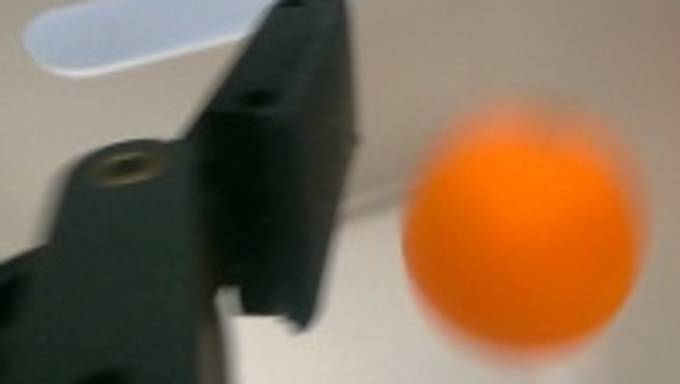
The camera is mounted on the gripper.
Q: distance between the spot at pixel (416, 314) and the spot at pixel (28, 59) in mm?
My estimate is 141 millimeters.
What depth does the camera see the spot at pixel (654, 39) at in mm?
I'd say 140 millimeters.
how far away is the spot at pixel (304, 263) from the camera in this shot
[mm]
The spot at pixel (304, 263) sits about 91 millimeters away.
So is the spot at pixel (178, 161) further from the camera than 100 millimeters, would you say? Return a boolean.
false
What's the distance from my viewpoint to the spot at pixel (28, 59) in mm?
190 millimeters, roughly.
